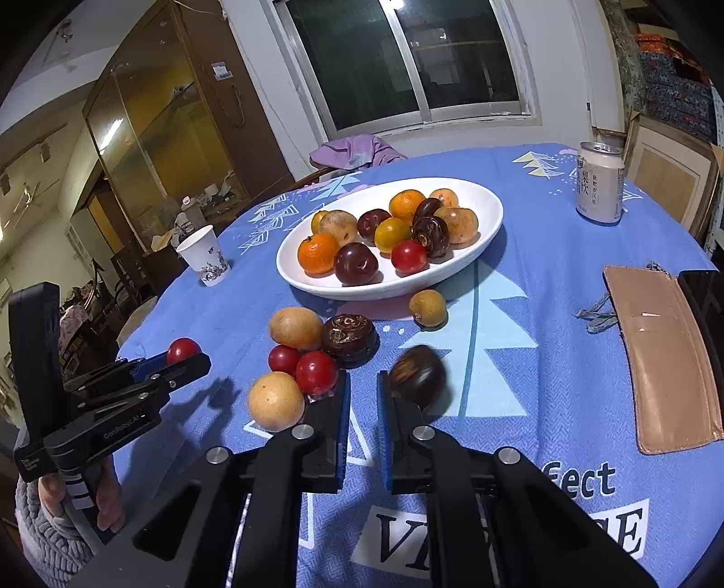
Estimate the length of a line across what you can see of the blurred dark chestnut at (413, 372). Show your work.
Real span ≈ 3.0 cm
Opposite edges: (394, 363), (445, 387)
Span in the image = √((445 − 394)² + (387 − 363)²) = 56 px
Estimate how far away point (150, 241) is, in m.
1.501
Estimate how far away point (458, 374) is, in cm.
17.3
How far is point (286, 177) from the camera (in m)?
1.405
